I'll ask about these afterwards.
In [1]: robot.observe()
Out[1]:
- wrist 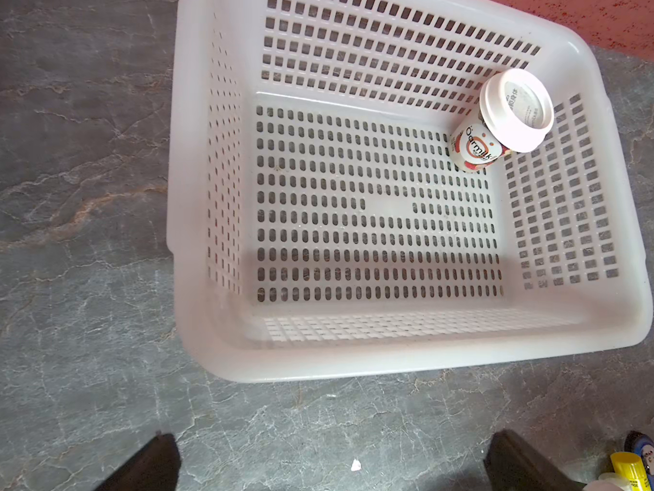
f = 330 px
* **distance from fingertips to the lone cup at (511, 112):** 0.291 m
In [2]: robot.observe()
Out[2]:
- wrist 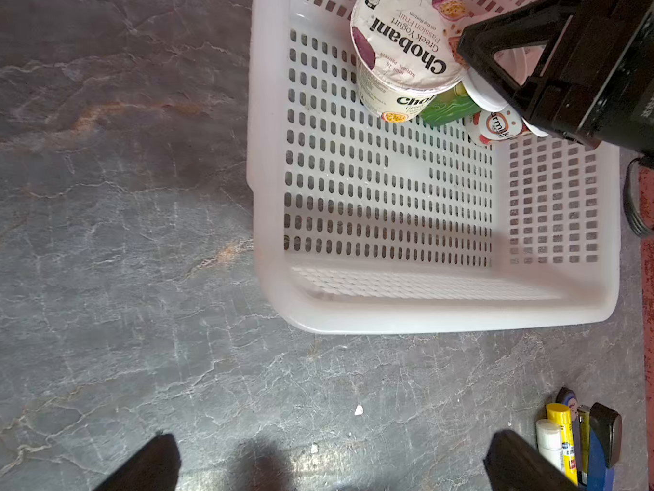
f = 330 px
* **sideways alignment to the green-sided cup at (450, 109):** right 0.106 m
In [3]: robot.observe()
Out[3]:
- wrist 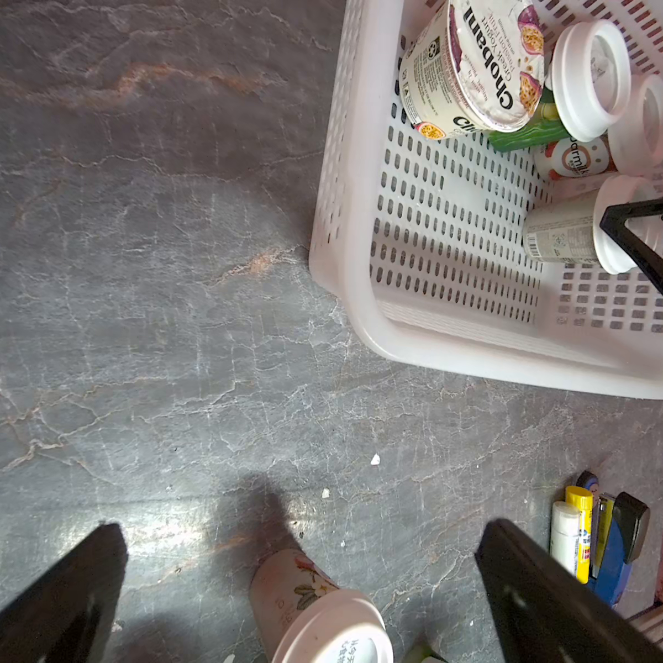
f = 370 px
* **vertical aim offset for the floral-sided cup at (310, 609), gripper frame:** down 0.124 m
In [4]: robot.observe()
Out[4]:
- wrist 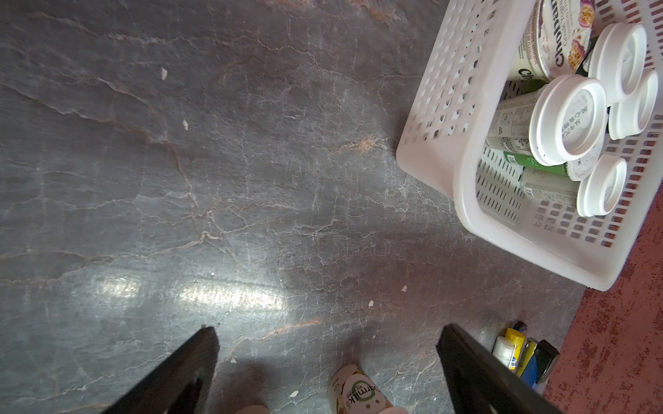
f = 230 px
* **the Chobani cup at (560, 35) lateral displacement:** right 0.207 m
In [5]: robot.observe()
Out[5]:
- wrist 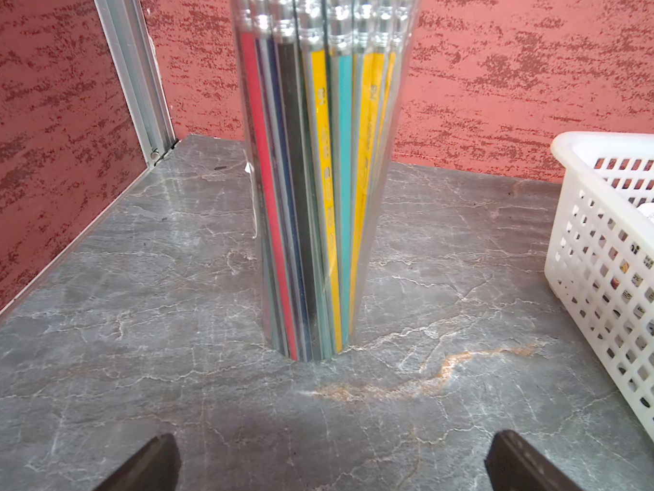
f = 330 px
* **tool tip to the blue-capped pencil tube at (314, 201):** 0.086 m
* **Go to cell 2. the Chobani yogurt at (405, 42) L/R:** right
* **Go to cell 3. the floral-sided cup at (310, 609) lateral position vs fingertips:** right 0.004 m
